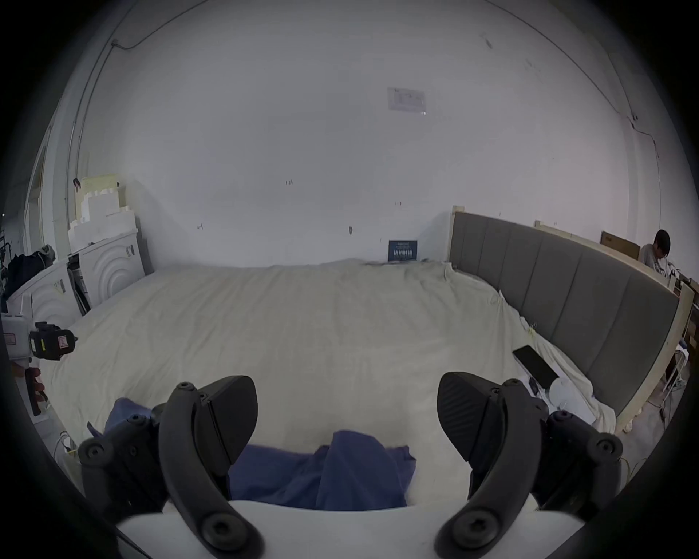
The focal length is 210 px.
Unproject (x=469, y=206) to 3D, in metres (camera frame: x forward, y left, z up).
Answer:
(1.112, -0.751, 0.461)

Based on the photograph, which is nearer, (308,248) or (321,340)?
(321,340)

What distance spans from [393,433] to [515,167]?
1654 millimetres

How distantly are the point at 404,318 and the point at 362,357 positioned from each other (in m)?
0.202

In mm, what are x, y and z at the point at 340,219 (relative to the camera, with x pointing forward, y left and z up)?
(1136, 51, 342)

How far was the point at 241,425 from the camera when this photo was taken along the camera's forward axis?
71 millimetres

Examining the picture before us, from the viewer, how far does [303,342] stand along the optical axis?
519 millimetres

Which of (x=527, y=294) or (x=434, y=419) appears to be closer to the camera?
(x=434, y=419)

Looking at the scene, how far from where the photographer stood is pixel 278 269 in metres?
1.060

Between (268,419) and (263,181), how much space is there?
1147mm

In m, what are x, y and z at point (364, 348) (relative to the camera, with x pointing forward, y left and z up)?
(0.496, -0.036, -0.171)

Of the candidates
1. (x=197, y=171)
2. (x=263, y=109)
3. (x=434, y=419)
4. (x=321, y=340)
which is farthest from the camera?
(x=197, y=171)

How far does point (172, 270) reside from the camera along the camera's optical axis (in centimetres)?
104.7

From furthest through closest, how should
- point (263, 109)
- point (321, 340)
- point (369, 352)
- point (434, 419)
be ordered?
point (263, 109), point (321, 340), point (369, 352), point (434, 419)

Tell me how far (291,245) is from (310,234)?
133 mm

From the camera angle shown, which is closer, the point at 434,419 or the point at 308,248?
the point at 434,419

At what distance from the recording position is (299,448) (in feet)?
0.864

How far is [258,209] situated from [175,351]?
90.5cm

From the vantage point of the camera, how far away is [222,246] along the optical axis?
1.157m

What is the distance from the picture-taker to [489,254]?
727 millimetres

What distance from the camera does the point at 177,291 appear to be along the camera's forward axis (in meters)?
0.774

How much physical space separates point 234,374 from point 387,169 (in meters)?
1.154

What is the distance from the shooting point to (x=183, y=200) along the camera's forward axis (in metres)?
1.024
